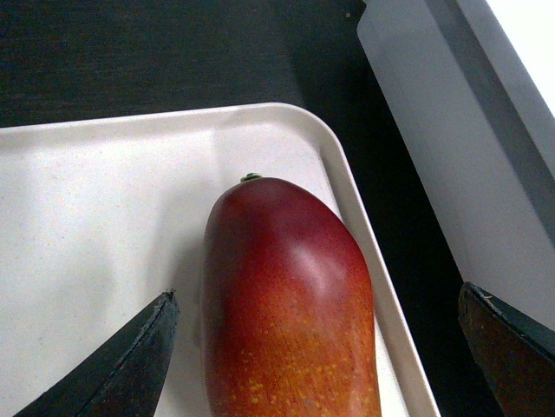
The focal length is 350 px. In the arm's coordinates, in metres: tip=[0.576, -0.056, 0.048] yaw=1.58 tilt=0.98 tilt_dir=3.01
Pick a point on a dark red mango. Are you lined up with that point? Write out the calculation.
Dark red mango: at (290, 304)
Where the gripper would land if lowered straight down: (311, 297)
Error right in the image: about -0.006 m
Error up in the image: about -0.002 m
Image right, in the arm's axes = (cos(yaw), sin(yaw)) = (cos(1.58), sin(1.58)) = (-0.009, 1.000)
Image up, in the arm's axes = (-sin(yaw), cos(yaw)) = (-1.000, -0.009)
Move = error right * image right + error up * image up = -0.006 * (-0.009, 1.000) + (-0.002) * (-1.000, -0.009) = (0.002, -0.006) m
Goal = tip + move = (0.576, -0.056) + (0.002, -0.006) = (0.578, -0.062) m
Length of the move = sqrt(0.002^2 + (-0.006)^2) = 0.006 m
Lined up (within 0.02 m)? 0.006 < 0.02, so yes
